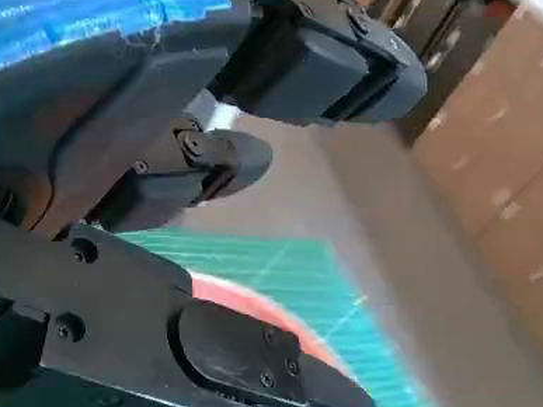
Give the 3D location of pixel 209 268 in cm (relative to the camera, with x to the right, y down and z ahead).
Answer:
(-5.6, 5.9, 49.4)

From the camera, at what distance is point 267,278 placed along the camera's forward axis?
0.519 meters

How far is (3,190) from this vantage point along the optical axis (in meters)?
0.067

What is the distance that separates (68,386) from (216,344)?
24 millimetres

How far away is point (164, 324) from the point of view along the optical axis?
0.078 metres

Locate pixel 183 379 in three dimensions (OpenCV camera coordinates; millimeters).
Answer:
(-12, 25, 75)

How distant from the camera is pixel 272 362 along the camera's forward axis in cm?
8.8

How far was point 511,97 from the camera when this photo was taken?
217.4 cm

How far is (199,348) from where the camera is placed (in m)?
0.078

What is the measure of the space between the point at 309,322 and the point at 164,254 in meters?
0.143

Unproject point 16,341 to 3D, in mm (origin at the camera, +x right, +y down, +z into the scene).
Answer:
(-32, 17, 65)

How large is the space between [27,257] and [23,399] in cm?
1.8

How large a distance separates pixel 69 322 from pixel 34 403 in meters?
0.011

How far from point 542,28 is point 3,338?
238.7 centimetres

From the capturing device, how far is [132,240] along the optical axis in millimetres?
473

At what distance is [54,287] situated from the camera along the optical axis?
68 mm

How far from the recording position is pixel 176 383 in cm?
7.4
